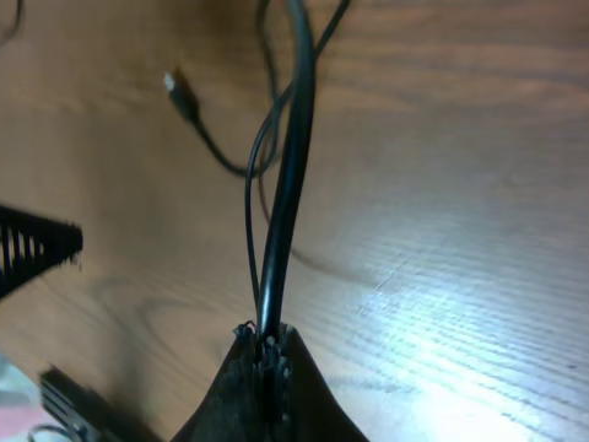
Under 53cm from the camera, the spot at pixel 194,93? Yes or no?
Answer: yes
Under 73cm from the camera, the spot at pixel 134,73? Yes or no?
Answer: yes
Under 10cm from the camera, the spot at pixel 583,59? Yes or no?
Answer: no
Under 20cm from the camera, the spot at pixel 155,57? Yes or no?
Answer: no
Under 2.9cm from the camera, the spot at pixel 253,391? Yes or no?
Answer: no
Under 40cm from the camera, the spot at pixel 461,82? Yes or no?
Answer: yes
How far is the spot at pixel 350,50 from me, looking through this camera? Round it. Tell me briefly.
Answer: Depth: 25cm.
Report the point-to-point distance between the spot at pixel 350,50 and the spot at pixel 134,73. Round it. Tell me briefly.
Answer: ~22cm
